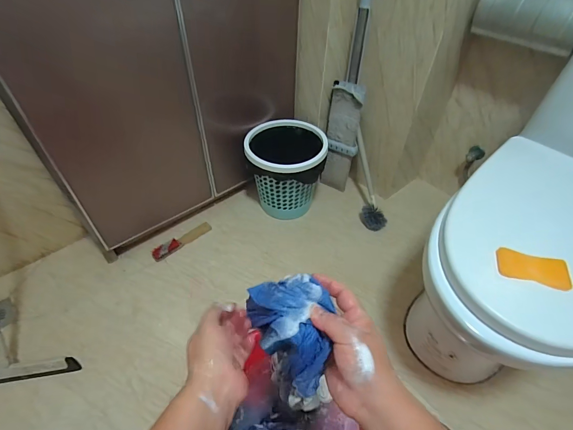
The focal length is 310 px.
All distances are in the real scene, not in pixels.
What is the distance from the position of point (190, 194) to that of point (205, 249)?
20.8cm

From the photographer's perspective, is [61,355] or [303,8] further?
[303,8]

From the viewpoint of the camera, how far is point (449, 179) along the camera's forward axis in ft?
3.915

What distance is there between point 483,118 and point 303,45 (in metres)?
0.623

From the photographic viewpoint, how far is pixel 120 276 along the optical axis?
100.5 centimetres

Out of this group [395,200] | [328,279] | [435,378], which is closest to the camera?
[328,279]

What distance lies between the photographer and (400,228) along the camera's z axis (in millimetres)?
1081

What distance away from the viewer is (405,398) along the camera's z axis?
290 millimetres

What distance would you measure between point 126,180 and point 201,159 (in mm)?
251

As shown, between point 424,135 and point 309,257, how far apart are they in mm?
592

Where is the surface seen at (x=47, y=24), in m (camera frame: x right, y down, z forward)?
(-0.499, -0.398, 0.656)

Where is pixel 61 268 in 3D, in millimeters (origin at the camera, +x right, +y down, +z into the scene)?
(-669, 158, 937)

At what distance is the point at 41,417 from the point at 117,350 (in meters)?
0.188

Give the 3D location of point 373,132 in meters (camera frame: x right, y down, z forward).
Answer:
(0.304, -0.291, 1.103)

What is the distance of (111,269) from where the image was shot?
39.44 inches

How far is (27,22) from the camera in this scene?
0.619 metres

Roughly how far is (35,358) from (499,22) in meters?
1.435

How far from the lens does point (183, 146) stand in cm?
104.4

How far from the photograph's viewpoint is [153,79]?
90.7 centimetres

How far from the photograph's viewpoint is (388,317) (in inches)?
34.79

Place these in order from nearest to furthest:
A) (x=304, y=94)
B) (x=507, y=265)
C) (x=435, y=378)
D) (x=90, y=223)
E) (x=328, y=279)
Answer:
1. (x=328, y=279)
2. (x=507, y=265)
3. (x=435, y=378)
4. (x=90, y=223)
5. (x=304, y=94)

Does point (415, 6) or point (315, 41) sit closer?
point (415, 6)
